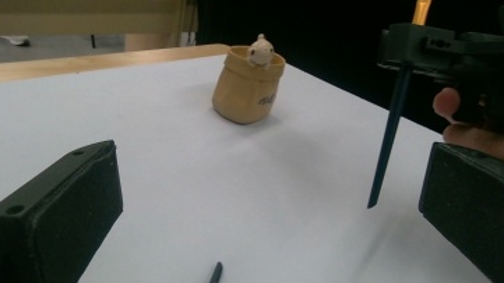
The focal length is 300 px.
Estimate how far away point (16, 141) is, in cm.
26.3
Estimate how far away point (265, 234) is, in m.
0.24
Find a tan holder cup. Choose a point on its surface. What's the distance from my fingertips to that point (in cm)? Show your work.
Where the fingertips would meet: at (265, 153), depth ≈ 11.2 cm
Tan holder cup: at (246, 91), depth ≈ 35.5 cm
Ahead = object depth - fingertip depth = 35.5 - 11.2 = 24.3 cm
Right of the fingertips ≈ -0.1 cm
Down from the fingertips ≈ -6.8 cm
Straight-line distance = sqrt(ahead^2 + right^2 + down^2) = sqrt(24.3^2 + (-0.1)^2 + (-6.8)^2) = 25.2 cm
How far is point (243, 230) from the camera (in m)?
0.24
